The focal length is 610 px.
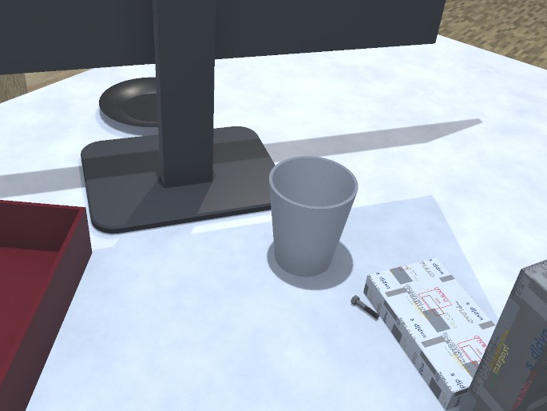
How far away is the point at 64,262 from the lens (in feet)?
1.70

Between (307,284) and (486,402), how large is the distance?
8.06 inches

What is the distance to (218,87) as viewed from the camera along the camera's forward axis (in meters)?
0.90

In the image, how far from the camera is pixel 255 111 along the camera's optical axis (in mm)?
846

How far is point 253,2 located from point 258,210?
21.8 centimetres

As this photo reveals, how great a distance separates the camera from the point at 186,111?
2.050ft

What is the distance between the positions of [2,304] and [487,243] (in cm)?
48.8

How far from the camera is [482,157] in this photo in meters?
0.80

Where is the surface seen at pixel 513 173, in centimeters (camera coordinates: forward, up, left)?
(77.1, 4.1, -30.6)

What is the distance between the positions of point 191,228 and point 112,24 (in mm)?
218

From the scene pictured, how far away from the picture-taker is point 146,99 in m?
0.84

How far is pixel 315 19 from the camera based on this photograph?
0.64m

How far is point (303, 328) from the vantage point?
0.55 meters

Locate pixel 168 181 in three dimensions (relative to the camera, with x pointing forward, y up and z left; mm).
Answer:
(671, 27, 117)

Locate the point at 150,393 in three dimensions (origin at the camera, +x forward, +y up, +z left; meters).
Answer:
(0.482, -0.148, 0.097)

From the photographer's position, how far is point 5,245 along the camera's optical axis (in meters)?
0.59
